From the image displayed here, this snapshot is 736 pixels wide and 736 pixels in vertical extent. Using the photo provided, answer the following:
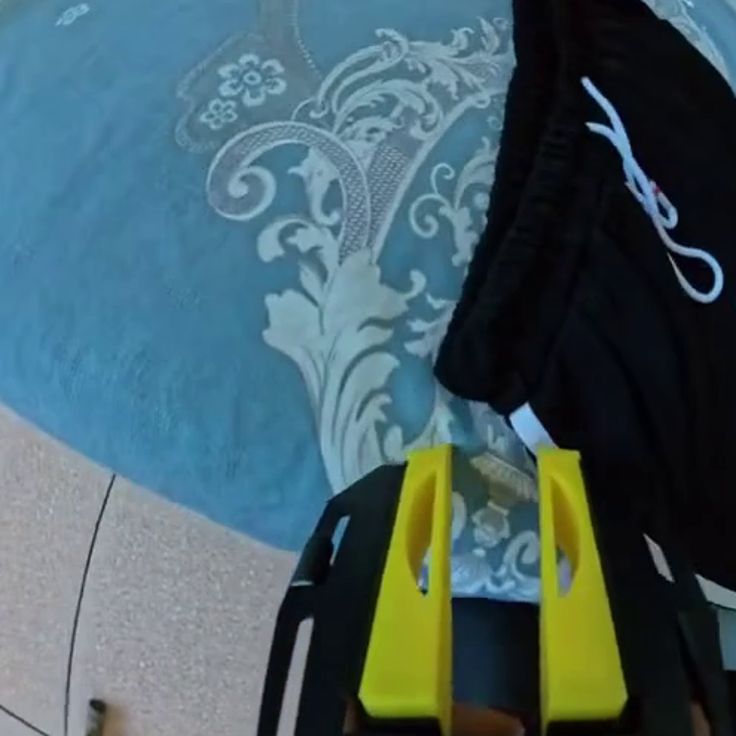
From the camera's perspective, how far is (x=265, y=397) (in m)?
0.36

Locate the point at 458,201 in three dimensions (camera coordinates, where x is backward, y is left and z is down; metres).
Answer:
(-0.431, -0.086, -0.179)

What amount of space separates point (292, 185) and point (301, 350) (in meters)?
0.17

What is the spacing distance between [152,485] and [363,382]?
0.710 ft

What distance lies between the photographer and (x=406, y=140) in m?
0.43

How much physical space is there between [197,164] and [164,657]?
1.52 meters

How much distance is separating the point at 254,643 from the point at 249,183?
4.693 feet

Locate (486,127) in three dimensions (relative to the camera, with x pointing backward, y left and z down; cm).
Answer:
(-46.1, -12.1, -29.6)

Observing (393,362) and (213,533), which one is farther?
(213,533)

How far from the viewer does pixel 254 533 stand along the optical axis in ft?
1.22

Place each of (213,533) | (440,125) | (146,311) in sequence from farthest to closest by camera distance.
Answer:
(213,533), (440,125), (146,311)

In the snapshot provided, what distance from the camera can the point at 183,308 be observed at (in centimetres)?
36.1

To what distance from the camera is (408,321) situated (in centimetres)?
39.5

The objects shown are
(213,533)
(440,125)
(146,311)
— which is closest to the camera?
(146,311)

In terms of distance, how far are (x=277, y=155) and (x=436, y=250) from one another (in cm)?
18.7

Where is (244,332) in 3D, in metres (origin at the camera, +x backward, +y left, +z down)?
(-0.365, 0.106, -0.033)

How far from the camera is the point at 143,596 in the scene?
1.24m

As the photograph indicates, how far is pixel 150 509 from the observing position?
1.31 m

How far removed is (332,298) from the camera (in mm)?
385

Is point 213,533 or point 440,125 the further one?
point 213,533

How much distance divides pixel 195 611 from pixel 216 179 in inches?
54.64

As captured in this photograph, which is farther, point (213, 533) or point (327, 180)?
point (213, 533)

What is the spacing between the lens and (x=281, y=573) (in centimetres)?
132.8
